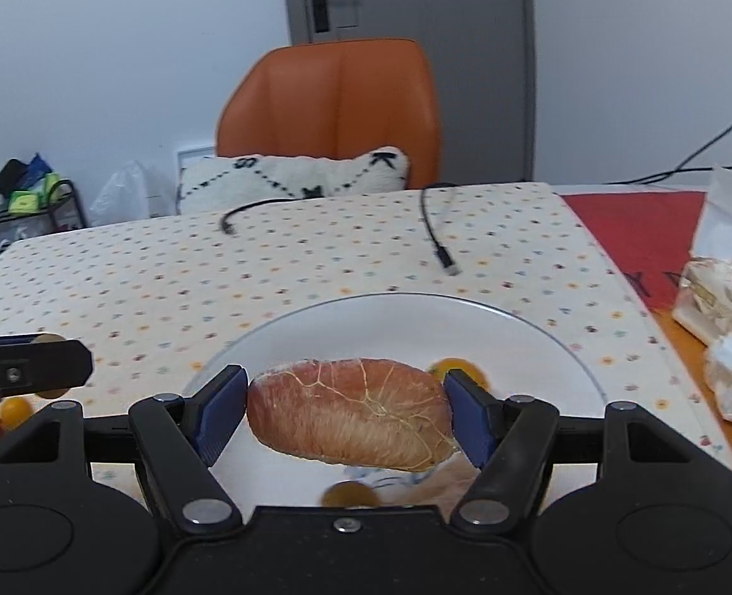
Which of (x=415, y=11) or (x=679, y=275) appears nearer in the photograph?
(x=679, y=275)

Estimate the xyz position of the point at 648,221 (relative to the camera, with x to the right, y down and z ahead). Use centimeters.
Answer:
(30.2, -7.5, 43.3)

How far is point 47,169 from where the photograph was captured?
1.620 metres

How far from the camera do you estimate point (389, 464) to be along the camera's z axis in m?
0.127

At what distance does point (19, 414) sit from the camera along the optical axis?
24.4 centimetres

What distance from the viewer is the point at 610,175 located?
117.0 centimetres

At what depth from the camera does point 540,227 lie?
1.425ft

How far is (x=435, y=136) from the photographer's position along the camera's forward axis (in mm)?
760

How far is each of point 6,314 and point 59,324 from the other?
89 mm

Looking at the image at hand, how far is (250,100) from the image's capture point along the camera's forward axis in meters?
0.900

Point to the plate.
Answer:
(554,344)

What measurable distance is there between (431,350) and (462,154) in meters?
1.621

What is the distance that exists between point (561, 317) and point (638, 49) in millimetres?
988

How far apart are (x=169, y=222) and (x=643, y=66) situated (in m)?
1.082

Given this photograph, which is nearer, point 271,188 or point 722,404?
point 722,404

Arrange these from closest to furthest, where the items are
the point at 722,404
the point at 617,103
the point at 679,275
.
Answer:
the point at 722,404, the point at 679,275, the point at 617,103

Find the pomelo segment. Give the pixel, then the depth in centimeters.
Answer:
(352,414), 12.6 centimeters

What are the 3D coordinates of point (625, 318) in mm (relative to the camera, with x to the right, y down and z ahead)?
(186, 17, 302)

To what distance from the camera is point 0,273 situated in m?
0.451
